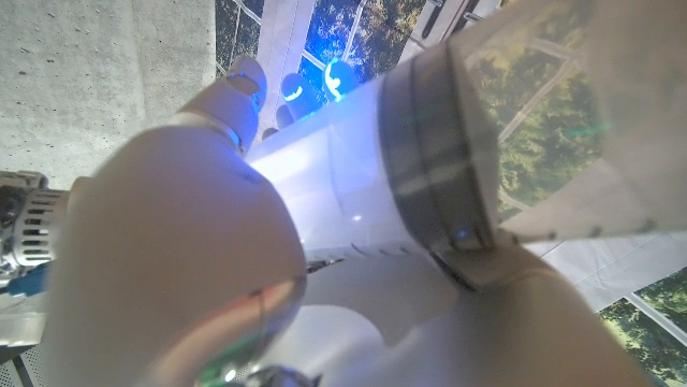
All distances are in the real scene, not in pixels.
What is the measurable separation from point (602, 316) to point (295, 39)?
2.443 feet

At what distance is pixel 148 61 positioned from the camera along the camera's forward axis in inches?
27.19

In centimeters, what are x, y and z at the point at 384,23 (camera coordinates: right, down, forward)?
(8.5, -29.2, 43.5)

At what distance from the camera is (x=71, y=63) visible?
1.923 ft

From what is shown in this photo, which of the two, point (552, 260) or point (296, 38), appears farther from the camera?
point (296, 38)

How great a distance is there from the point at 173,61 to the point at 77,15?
20.7 centimetres

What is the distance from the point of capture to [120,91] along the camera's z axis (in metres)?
0.689

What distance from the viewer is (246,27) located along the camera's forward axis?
2.107ft

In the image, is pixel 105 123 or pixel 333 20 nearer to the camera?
pixel 333 20

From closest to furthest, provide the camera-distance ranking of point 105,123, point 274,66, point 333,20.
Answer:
point 333,20 → point 274,66 → point 105,123

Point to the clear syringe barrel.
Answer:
[430,140]

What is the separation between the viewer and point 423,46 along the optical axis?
1.340ft

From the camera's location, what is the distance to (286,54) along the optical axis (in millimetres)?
592

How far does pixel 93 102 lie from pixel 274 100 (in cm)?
49.5

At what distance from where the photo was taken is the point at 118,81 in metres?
0.671

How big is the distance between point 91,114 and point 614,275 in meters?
1.184

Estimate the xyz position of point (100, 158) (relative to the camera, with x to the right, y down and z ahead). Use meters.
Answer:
(-0.749, -0.117, 0.758)

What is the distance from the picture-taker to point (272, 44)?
1.995 feet
